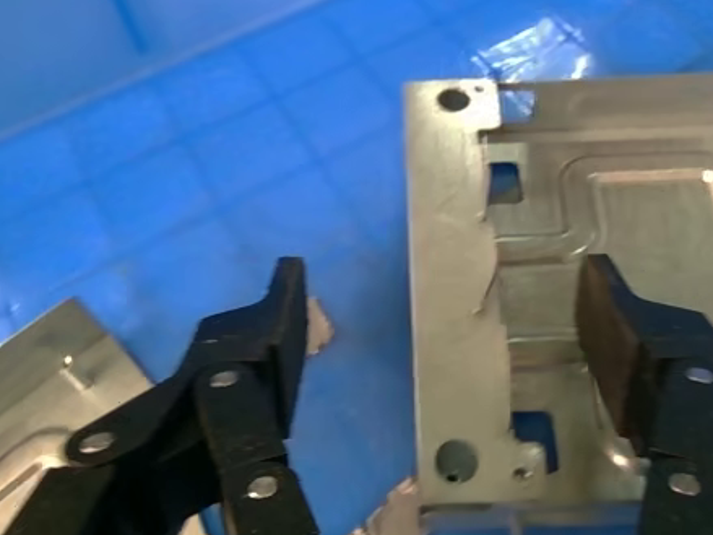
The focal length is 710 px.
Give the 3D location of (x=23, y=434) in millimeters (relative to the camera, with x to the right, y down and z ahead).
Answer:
(-92, 46, 201)

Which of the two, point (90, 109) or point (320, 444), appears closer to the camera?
point (320, 444)

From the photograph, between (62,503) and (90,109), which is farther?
(90,109)

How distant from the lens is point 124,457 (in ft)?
0.340

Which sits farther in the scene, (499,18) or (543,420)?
(499,18)

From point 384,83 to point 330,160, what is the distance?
0.038m

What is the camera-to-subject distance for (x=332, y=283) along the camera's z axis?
0.710 ft

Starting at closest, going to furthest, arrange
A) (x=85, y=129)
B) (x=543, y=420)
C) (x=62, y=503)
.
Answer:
(x=62, y=503) < (x=543, y=420) < (x=85, y=129)

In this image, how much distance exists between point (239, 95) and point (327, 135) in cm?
3.9

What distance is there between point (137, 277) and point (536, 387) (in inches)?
4.97

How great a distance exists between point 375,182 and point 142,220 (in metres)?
0.078

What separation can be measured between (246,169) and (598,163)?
11.5 cm

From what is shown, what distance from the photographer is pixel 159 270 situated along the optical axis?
0.740ft

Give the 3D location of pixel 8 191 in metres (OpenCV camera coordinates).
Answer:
(-0.119, -0.026, 0.248)

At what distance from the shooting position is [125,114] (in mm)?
259

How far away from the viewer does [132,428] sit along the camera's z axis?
0.360 ft

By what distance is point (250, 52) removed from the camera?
268mm

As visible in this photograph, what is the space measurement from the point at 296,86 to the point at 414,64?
4.4 cm

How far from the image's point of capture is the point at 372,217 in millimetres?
227

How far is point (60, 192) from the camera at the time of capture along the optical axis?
0.245 metres

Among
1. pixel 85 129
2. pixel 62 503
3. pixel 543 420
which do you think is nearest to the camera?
pixel 62 503

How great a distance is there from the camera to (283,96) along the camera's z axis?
0.256 meters

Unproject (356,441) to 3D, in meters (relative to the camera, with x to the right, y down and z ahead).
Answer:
(0.000, 0.047, 0.192)
